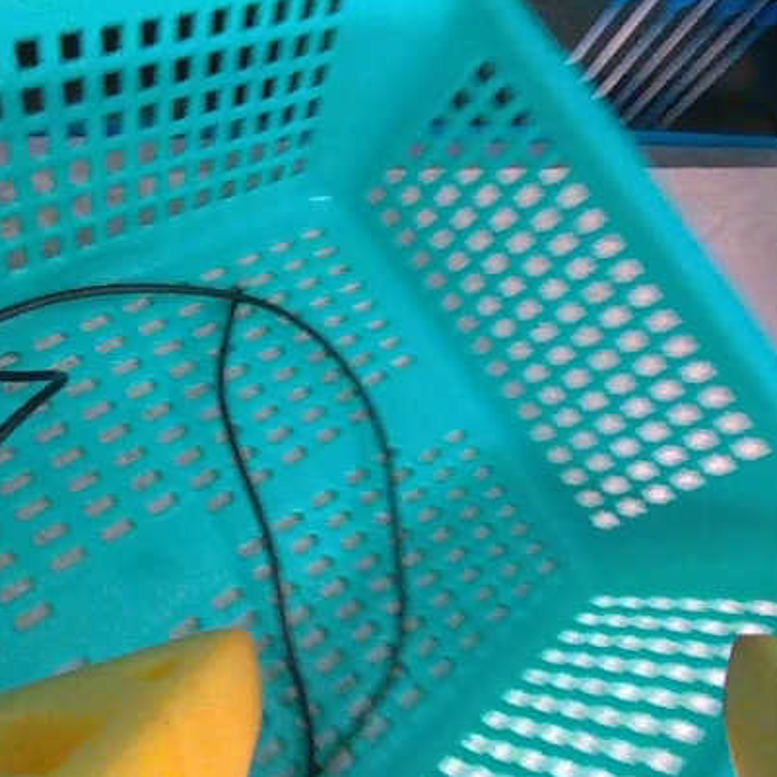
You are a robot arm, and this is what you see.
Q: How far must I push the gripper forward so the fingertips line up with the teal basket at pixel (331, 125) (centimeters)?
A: about 22.7 centimeters
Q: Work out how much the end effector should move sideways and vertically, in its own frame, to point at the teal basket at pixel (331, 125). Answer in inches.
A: 2.4 inches left / 1.4 inches up
